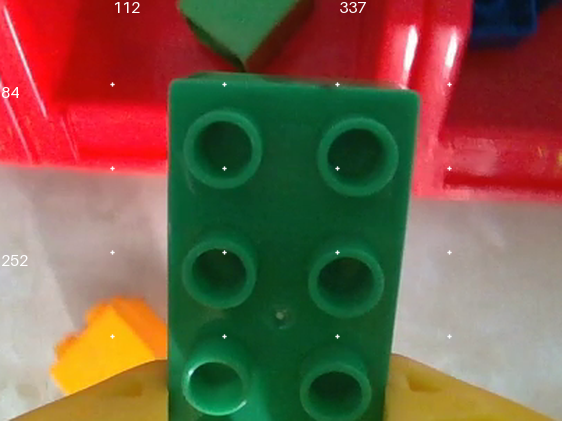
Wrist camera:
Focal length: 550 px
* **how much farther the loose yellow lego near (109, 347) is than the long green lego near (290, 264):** 4.4 in.
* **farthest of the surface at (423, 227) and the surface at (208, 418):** The surface at (423, 227).
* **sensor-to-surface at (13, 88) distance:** 6.4 in.
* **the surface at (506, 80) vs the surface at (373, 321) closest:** The surface at (373, 321).
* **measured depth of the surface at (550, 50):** 8.2 in.
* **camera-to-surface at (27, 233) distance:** 8.7 in.
